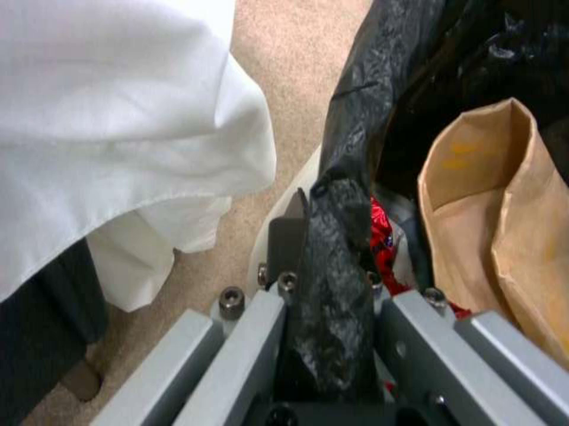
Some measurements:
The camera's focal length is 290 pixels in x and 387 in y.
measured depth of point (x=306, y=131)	0.64 metres
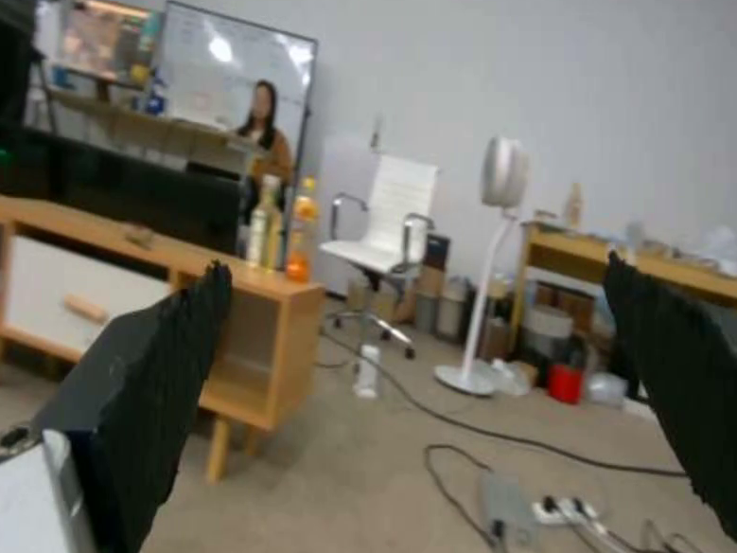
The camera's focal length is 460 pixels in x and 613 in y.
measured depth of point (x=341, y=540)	1.00 metres
